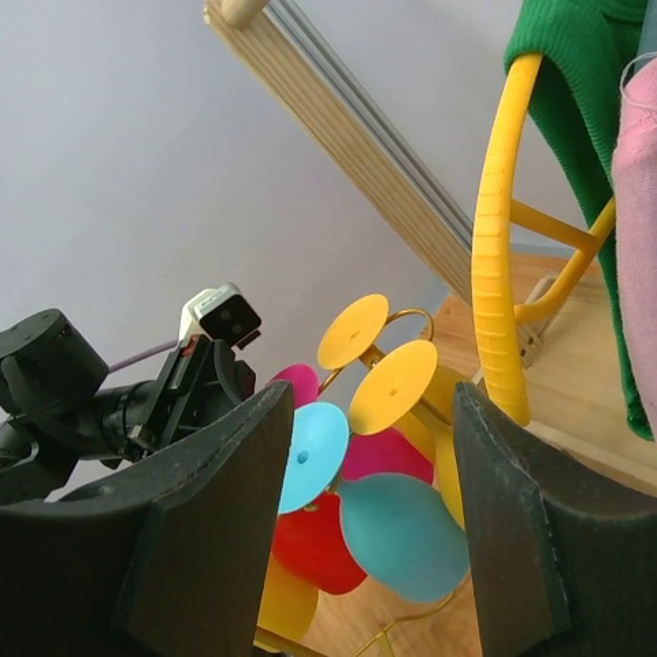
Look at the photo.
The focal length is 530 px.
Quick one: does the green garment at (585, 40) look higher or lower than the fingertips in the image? higher
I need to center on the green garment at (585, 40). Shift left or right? right
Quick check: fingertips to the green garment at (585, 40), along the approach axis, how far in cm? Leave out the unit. 8.2
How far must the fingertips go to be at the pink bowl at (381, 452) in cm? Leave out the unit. 31.4
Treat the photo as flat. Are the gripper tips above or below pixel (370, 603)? above
